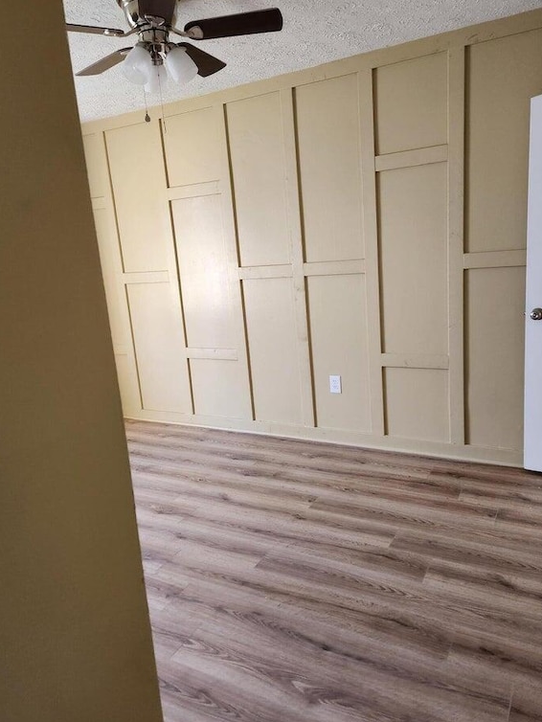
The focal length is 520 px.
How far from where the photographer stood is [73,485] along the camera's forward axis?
80 cm

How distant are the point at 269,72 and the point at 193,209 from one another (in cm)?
107

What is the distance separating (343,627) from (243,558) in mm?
623

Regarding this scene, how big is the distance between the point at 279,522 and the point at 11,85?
93.7 inches

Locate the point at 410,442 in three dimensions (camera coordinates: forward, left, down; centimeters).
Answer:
(339, -90, 53)

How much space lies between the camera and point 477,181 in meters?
2.90

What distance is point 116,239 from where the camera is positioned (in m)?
4.28

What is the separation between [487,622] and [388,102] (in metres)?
2.70

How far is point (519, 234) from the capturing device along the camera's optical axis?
2.84 m

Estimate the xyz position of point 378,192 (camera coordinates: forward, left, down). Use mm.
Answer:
(3166, -649, -1013)

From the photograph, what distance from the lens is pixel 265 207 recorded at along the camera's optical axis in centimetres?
357

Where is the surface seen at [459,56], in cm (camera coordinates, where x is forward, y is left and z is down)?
(280, -100, -162)

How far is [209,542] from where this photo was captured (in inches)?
101

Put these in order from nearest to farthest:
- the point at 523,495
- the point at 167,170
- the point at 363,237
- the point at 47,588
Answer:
the point at 47,588, the point at 523,495, the point at 363,237, the point at 167,170

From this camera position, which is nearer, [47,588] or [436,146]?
[47,588]

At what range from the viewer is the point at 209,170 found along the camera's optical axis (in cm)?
371

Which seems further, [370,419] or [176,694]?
[370,419]

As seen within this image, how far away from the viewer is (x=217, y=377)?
4.10 metres

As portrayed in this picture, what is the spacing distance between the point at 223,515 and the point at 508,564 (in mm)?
1398

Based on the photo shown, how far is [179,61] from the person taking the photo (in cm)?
214

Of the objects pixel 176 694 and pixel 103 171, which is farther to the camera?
pixel 103 171

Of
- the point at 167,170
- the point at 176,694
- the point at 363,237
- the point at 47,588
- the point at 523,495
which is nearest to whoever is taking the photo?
the point at 47,588

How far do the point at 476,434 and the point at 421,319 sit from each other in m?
0.77
